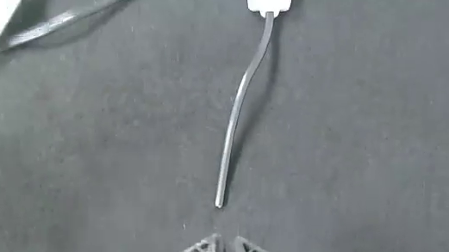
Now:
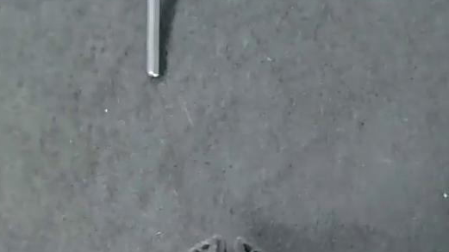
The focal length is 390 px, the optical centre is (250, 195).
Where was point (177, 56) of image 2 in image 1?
[232, 185]
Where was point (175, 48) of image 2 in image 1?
[232, 180]
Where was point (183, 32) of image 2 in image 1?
[238, 170]
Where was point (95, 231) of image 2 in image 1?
out of view
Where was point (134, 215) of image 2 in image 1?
out of view
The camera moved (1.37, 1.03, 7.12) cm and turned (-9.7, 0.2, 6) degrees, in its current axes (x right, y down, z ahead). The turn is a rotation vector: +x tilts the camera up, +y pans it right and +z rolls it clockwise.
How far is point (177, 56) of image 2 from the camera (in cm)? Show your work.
In image 1: (232, 185)
Lens distortion: small
With the camera's turn undone = (232, 185) rotated by (9.7, -0.2, -6) degrees = (226, 120)
Parallax in y = 120 − 56 = 64 px
Pixels from centre = 120 − 195 = -75 px
Depth = (focal length × move down − pixels from centre × move ahead) / parallax = (390 × 1.03 − (-75) × 7.12) / 64 = (401.7 − (-534)) / 64 = 935.7 / 64 = 14.6 cm
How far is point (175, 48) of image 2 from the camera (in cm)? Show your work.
In image 1: (232, 180)
Lens distortion: small
With the camera's turn undone = (232, 180) rotated by (9.7, -0.2, -6) degrees = (225, 115)
Parallax in y = 115 − 48 = 67 px
Pixels from centre = 115 − 195 = -80 px
Depth = (focal length × move down − pixels from centre × move ahead) / parallax = (390 × 1.03 − (-80) × 7.12) / 67 = (401.7 − (-569.6)) / 67 = 971.3 / 67 = 14.5 cm
